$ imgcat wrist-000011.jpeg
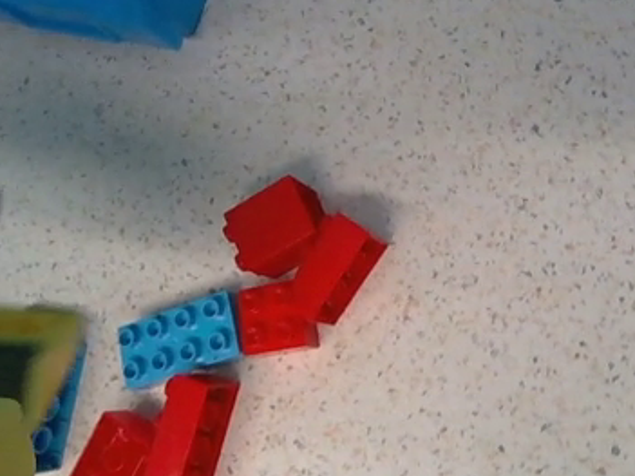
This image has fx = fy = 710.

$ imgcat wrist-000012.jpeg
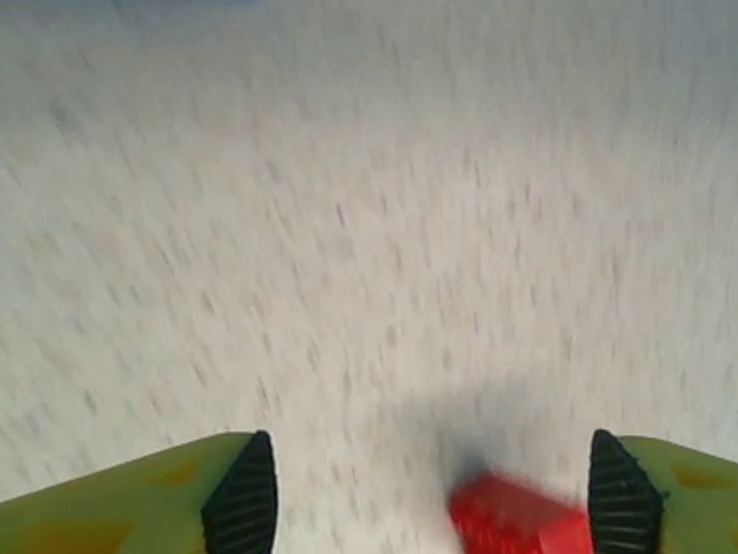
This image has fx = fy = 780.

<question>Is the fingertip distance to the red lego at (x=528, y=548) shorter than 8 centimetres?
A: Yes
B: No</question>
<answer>B</answer>
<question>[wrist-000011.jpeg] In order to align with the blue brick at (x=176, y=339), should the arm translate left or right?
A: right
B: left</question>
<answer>B</answer>
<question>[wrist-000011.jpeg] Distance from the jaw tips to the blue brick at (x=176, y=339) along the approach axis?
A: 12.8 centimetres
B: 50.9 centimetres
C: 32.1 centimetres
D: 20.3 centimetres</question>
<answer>D</answer>
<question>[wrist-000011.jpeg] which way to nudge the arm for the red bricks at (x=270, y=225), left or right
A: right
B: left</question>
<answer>B</answer>
